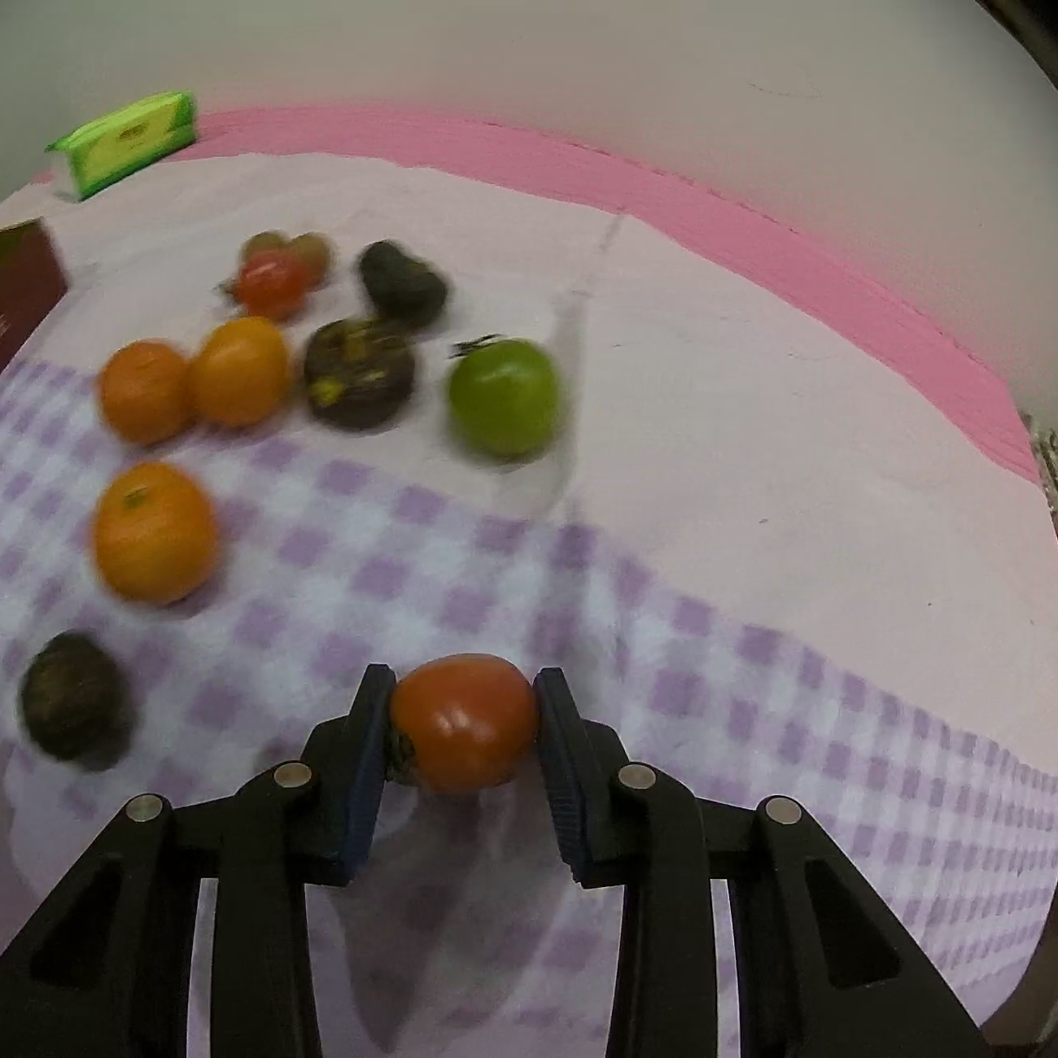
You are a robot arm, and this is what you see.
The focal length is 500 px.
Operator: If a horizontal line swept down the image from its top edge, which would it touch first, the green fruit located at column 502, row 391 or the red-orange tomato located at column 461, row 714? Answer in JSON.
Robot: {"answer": "the green fruit"}
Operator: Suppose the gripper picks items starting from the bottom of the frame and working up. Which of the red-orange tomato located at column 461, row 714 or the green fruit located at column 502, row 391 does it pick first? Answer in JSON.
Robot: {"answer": "the red-orange tomato"}
